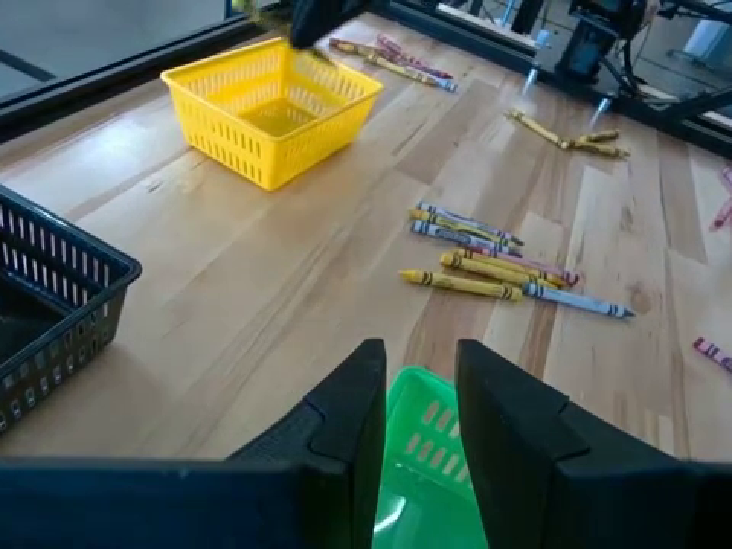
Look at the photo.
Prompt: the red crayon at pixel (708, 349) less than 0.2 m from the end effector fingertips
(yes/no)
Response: No.

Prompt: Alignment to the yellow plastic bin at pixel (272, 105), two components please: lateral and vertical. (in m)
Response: Left by 0.115 m, up by 0.050 m.

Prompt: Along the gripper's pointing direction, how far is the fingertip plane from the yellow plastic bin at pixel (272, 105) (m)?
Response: 0.397 m.

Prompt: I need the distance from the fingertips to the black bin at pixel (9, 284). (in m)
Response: 0.266 m.

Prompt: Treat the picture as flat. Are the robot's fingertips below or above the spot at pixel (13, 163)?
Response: Below.

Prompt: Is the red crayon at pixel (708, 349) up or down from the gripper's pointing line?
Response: Down.

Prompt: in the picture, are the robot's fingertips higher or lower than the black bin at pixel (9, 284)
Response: Lower.

